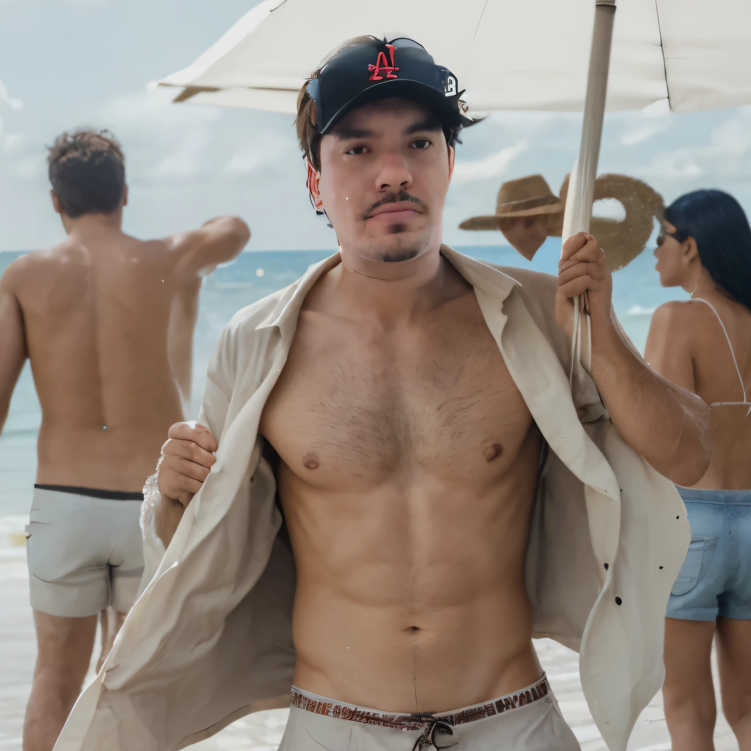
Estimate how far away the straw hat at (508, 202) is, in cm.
333.4
